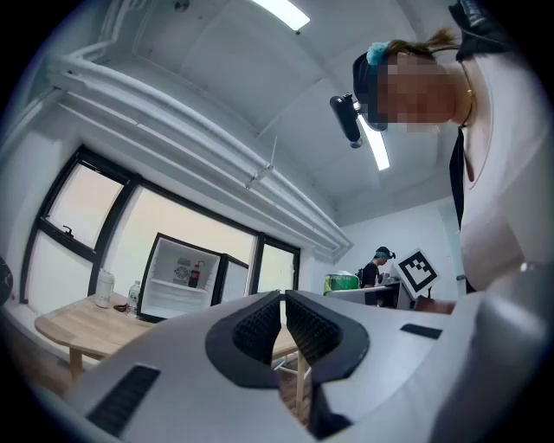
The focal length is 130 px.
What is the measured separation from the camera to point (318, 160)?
2253mm

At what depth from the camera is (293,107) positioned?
4.873 feet

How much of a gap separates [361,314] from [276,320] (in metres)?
0.065

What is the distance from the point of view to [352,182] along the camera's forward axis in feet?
8.540

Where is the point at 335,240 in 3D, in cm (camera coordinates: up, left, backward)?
(-37.8, -118.4, -252.8)

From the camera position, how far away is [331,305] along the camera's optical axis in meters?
0.073

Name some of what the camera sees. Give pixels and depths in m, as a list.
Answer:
- fridge [186,281]: 0.735 m

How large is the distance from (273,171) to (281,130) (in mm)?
1210

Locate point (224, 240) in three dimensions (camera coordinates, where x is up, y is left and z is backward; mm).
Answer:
(-228, 653, -1538)

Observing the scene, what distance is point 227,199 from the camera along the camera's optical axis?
4.417 ft

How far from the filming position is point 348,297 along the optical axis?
0.515 ft

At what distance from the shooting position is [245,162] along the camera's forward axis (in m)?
1.039

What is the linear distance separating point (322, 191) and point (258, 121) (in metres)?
1.993

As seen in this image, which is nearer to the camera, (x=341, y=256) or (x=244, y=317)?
(x=244, y=317)

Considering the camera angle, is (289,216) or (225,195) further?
(289,216)

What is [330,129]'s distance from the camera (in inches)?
67.08

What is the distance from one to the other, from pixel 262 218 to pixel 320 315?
62.83 inches

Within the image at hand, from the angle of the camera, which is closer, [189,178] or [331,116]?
[189,178]
